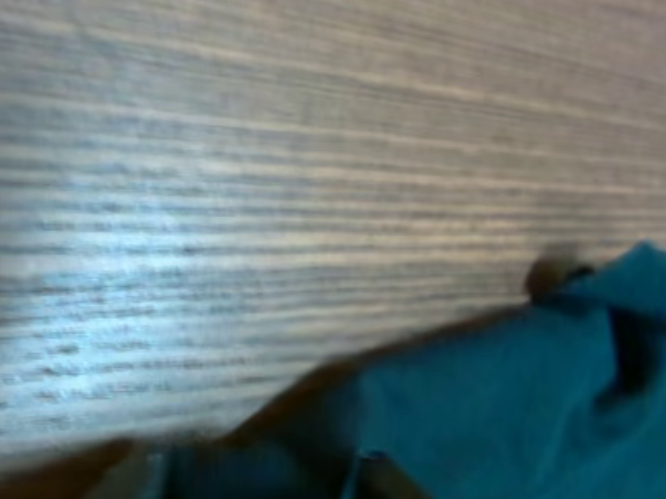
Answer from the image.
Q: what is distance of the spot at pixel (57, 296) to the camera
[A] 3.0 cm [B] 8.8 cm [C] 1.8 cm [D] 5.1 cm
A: B
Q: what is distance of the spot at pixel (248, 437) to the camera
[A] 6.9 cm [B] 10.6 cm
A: B
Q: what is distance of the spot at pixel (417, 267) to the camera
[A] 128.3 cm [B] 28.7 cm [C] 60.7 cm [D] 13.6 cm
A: D
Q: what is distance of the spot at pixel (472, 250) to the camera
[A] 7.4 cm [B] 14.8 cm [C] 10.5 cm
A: B
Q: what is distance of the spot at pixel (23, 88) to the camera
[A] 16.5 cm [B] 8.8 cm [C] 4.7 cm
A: B
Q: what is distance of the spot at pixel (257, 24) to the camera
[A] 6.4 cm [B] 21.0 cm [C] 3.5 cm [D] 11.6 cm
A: D
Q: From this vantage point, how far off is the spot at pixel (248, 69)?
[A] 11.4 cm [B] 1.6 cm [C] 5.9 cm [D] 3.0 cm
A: A
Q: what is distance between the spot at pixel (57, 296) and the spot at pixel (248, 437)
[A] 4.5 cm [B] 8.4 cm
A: A
